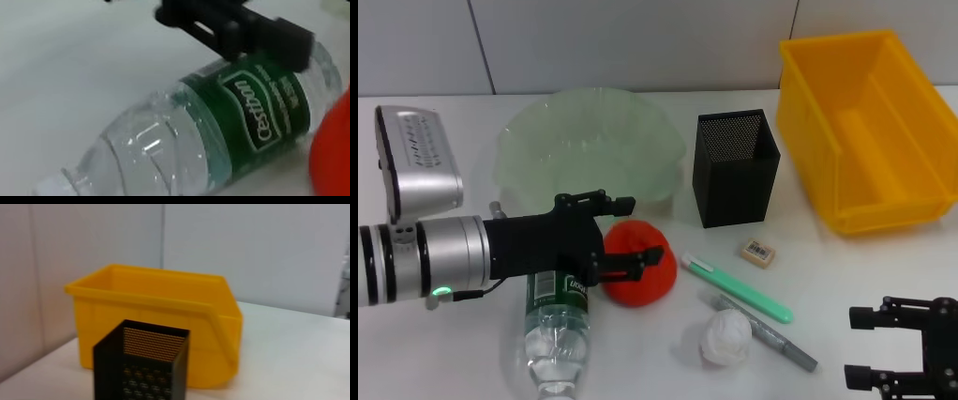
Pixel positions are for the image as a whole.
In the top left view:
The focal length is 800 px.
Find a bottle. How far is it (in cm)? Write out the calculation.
Pixel: (201, 141)
Opposite edges: (162, 92), (217, 190)
Size in pixels = √((217 − 162)² + (190 − 92)²) = 112 px
Physical size ≈ 5.8 cm
Depth = focal length × physical size / size in pixels = 800 × 5.8 / 112 = 41.4 cm
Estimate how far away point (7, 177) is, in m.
0.513
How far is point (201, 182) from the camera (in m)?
0.414
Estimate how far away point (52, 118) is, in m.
0.572
